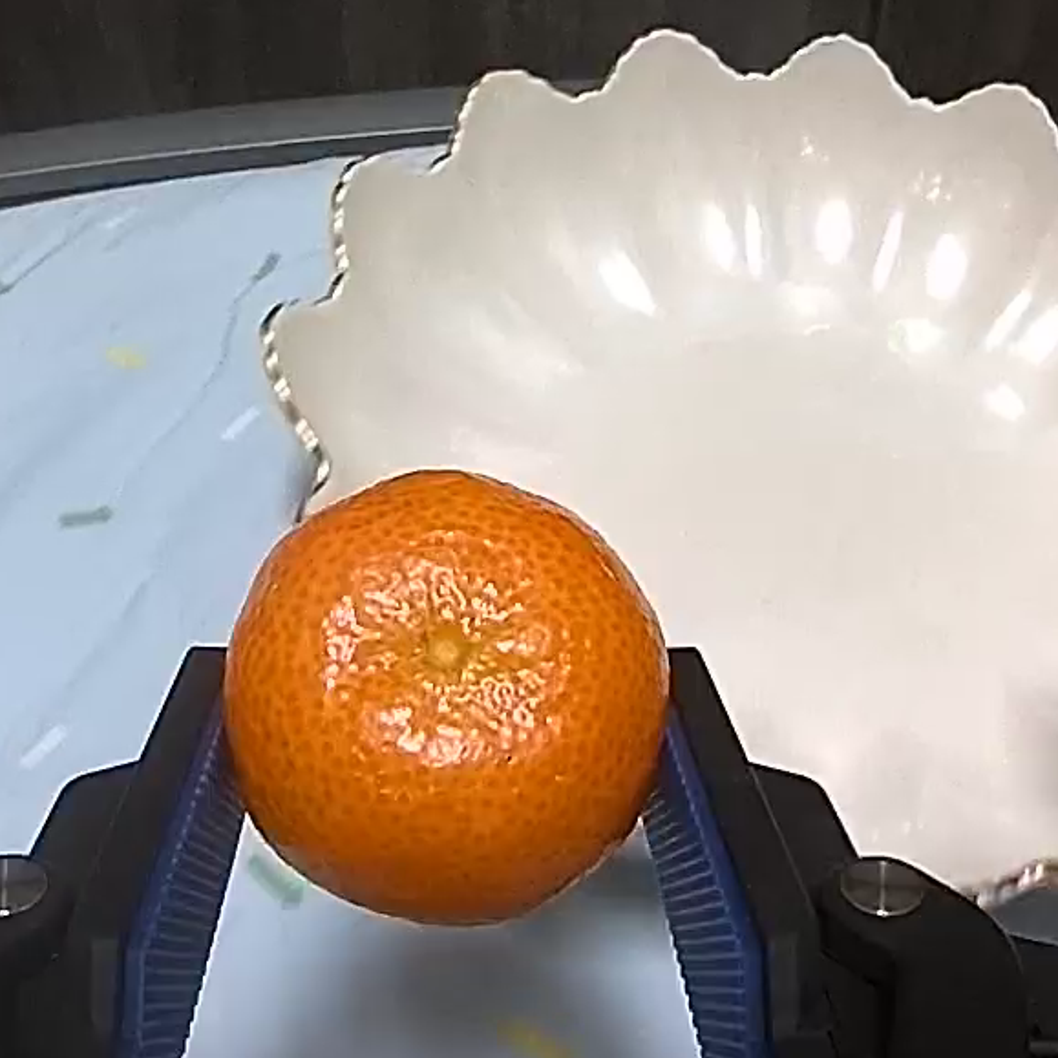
Prompt: To be at the small orange fruit at (448, 669), must the white shell-shaped bowl at (925, 423) go farther from the camera or closer to it?
A. farther B. closer
Response: B. closer

Prompt: The direction from the white shell-shaped bowl at (925, 423) to the small orange fruit at (448, 669) in the image: down or up?
A. up B. down
Response: B. down

Prompt: Please say which way the white shell-shaped bowl at (925, 423) must be moved horizontally for it to be centred in this photo.
A. left B. right
Response: A. left

Prompt: To end up at the white shell-shaped bowl at (925, 423), should the small orange fruit at (448, 669) be nudged left or right?
A. left B. right
Response: B. right

